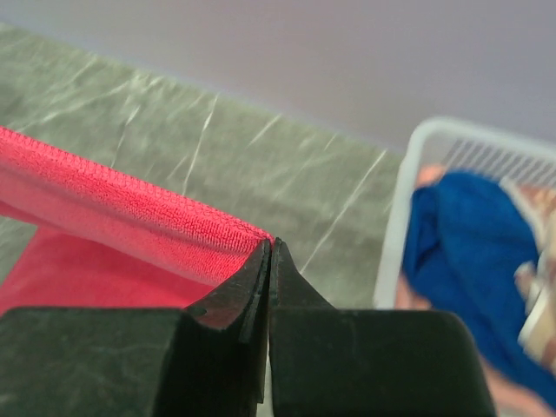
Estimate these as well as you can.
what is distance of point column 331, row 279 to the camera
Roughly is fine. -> 38 centimeters
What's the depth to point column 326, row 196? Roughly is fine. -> 42 centimeters
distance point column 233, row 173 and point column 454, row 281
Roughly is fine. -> 27 centimeters
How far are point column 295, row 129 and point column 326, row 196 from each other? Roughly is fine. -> 11 centimeters
